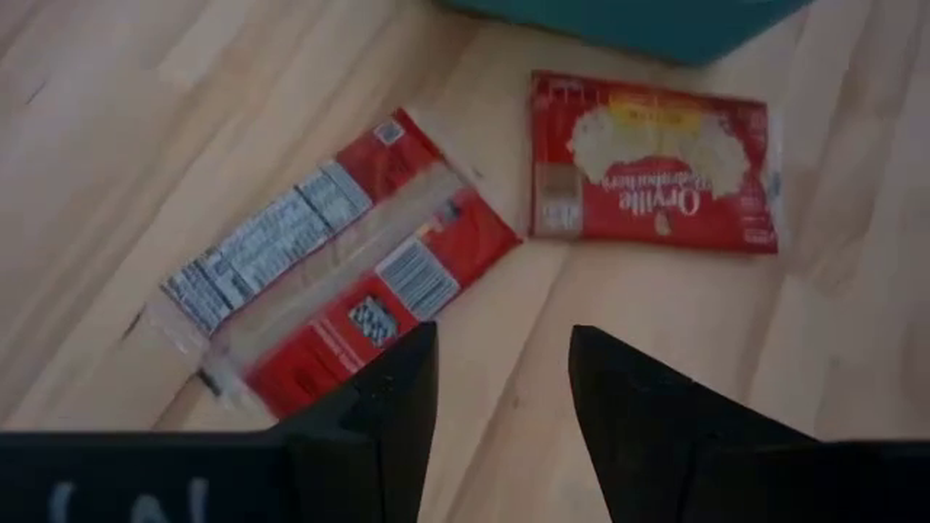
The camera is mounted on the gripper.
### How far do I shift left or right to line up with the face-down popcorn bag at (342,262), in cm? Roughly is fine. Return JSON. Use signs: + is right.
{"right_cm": -7}

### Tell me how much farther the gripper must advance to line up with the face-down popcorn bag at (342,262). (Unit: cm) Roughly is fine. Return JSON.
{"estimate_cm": 12}

